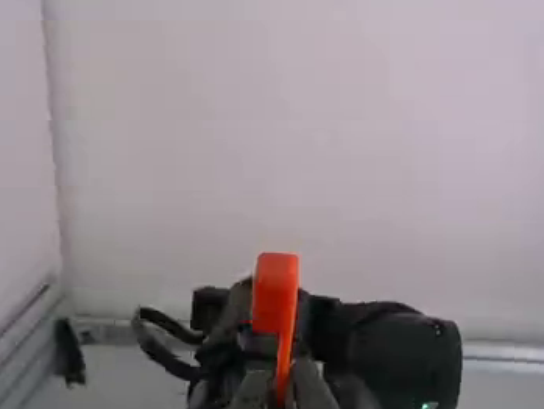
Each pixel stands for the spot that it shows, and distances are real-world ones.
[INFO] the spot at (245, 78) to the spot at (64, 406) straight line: 54.6 cm
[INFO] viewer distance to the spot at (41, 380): 86.8 cm
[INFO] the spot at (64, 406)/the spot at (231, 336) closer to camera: the spot at (231, 336)
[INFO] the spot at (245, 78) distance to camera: 87.7 cm
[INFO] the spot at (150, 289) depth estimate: 99.6 cm
